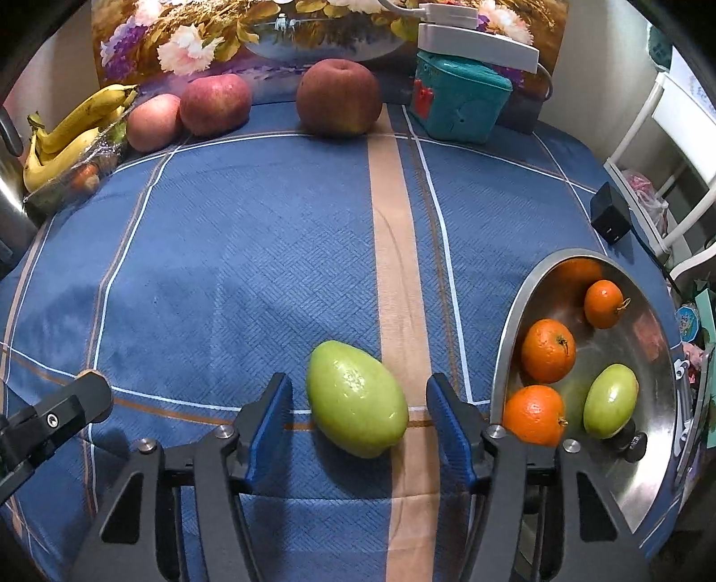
**Guess how far the surface at column 484, row 383 is from the lens. Roughly is fine. Tell me briefly.**
Maybe 134 mm.

**Between the surface at column 133, row 305 and the surface at column 484, row 383, how far is it? Roughly is fine. Tell me briefly.**
I get 222 mm.

**Of the two, the surface at column 490, row 240 and the surface at column 398, row 511, which is closest to the camera? Tell me briefly.**
The closer one is the surface at column 398, row 511.

**How far is the surface at column 485, row 280 located from the surface at column 369, row 452? Roughly is fine. Tell me briefly.**
They're about 121 mm apart.

**Checking: how far is the surface at column 490, row 240 from the surface at column 256, row 282? Roughly is fine. Tell me briefly.**
About 155 mm apart.

**quick q: the surface at column 256, row 282 under 71 mm from the cam? Answer yes or no.**
No.

